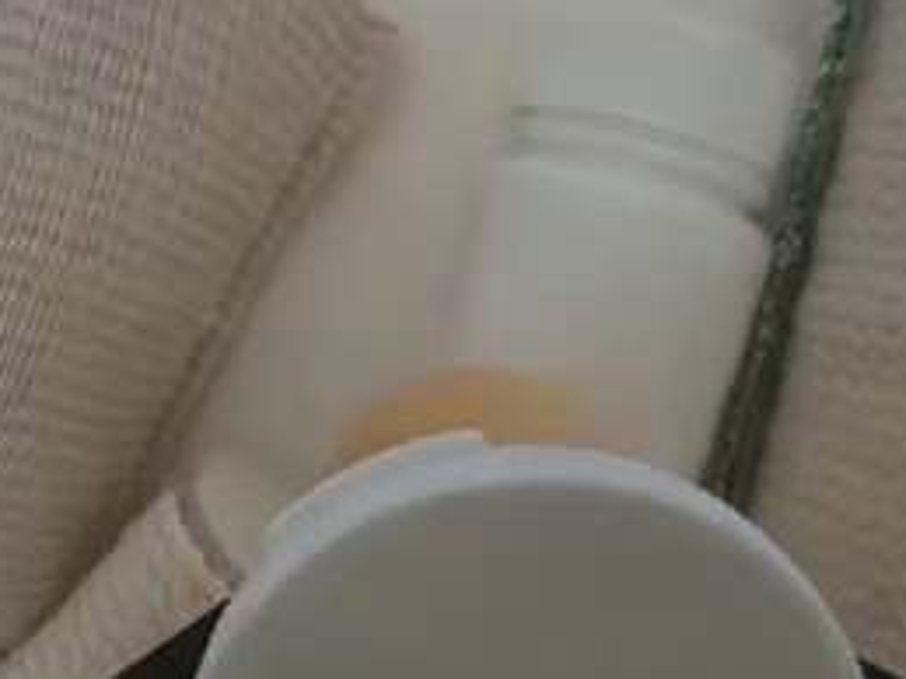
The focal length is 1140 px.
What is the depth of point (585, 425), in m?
0.135
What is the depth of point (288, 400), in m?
0.159
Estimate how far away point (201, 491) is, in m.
0.135
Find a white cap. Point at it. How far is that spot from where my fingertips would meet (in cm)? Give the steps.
Where the fingertips would meet: pixel (486, 664), depth ~ 11.0 cm
White cap: pixel (694, 82), depth ~ 13.6 cm
Forward = object depth - fingertip depth = 13.6 - 11.0 = 2.6 cm
Right of the fingertips ~ 2.8 cm
Down from the fingertips ~ -6.5 cm
Total distance = sqrt(forward**2 + right**2 + down**2) = sqrt(2.6**2 + 2.8**2 + (-6.5)**2) = 7.5 cm
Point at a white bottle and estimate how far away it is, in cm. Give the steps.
Pixel: (617, 278)
Edges: (576, 389), (687, 24)
Apparent span = sqrt((687 - 576)**2 + (389 - 24)**2) = 382 px
Real span ~ 4.6 cm
Distance = focal length * real span / apparent span = 1140 * 4.6 / 382 = 13.7 cm
